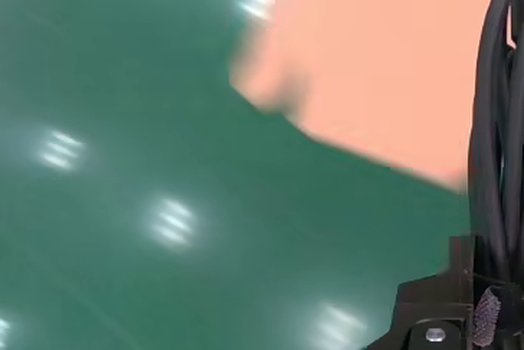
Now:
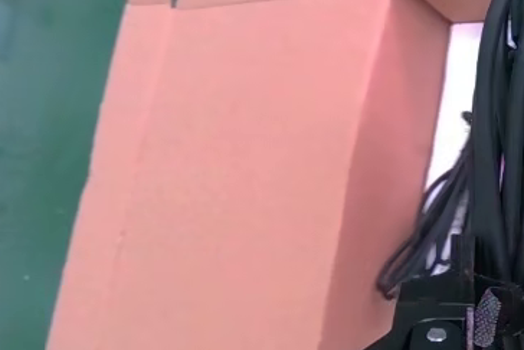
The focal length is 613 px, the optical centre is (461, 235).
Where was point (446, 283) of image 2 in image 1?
on the gripper
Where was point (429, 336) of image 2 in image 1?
on the gripper
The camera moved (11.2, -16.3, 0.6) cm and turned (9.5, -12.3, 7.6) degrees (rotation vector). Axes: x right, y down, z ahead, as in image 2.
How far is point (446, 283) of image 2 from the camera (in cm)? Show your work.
Match in image 1: it moves with the camera, so can't triangulate
Estimated depth ≈ 14.0 cm
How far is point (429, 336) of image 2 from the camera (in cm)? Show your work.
Match in image 1: it moves with the camera, so can't triangulate
Estimated depth ≈ 11.8 cm
